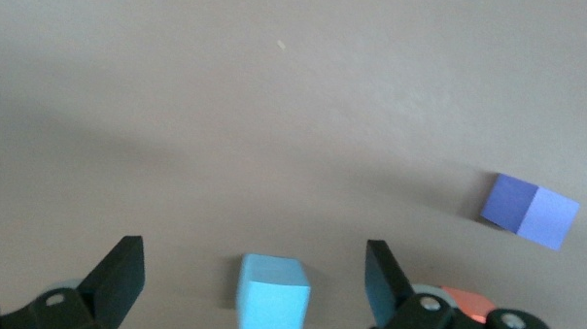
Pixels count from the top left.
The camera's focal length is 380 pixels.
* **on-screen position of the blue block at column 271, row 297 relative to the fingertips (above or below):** below
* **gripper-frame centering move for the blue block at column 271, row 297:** right: 0.1 in / down: 5.0 in
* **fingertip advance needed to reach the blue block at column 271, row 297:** 7.3 in
